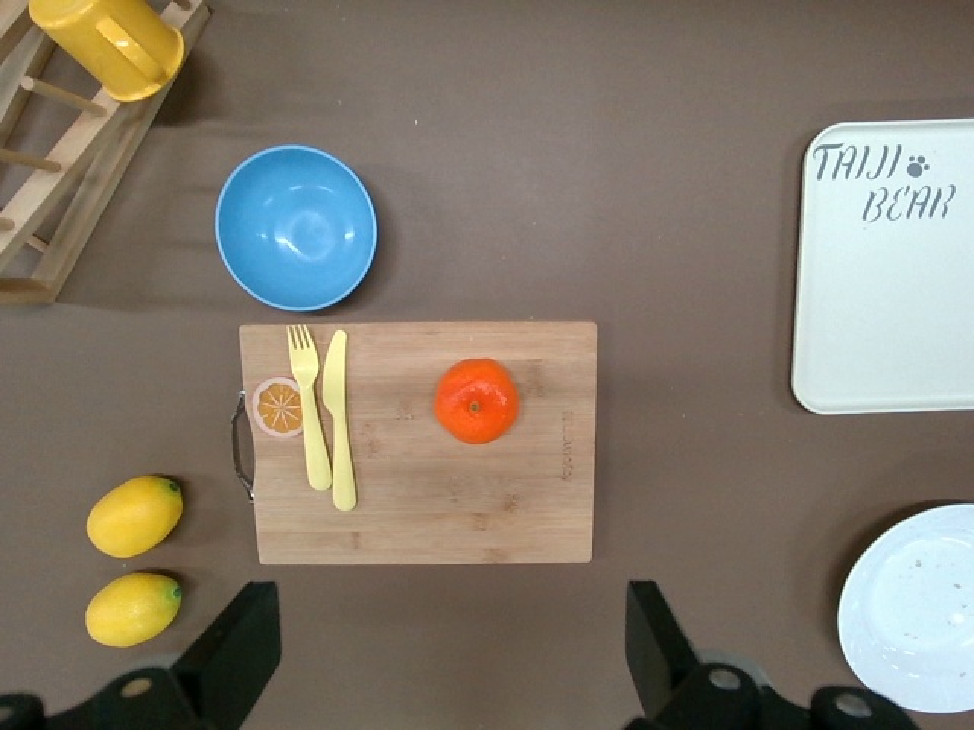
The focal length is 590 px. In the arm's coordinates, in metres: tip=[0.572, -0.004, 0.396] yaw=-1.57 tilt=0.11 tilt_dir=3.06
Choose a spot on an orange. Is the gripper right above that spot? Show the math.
Orange: pixel (478, 402)
Going straight down, the gripper lands at: (483, 363)
Offset right in the picture ≈ -0.004 m
Offset up in the picture ≈ -0.028 m
Picture right, in the arm's axes = (cos(yaw), sin(yaw)) = (cos(-1.57), sin(-1.57)) = (0.001, -1.000)
Picture up, in the arm's axes = (-sin(yaw), cos(yaw)) = (1.000, 0.001)
Move = offset right × picture right + offset up × picture up = -0.004 × (0.001, -1.000) + (-0.028) × (1.000, 0.001) = (-0.028, 0.004) m
New position = tip + move = (0.572, -0.004) + (-0.028, 0.004) = (0.544, 0.000) m
Distance to move = √((-0.028)² + 0.004²) = 0.028 m
Lined up (within 0.02 m)? 0.028 ≥ 0.02, so no
